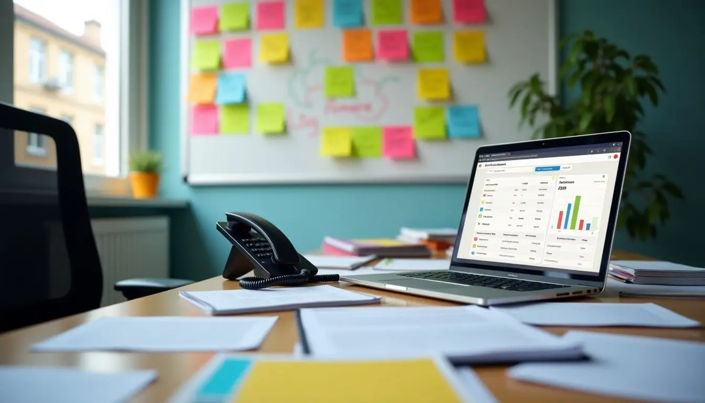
* **the laptop at pixel x=529, y=224 measured width:** 260 millimeters
* **line length the stack of paper at pixel x=429, y=333 to the black telephone at pixel x=265, y=255:** 411 millimeters
* **the coiled phone cord camera distance:** 977 millimeters
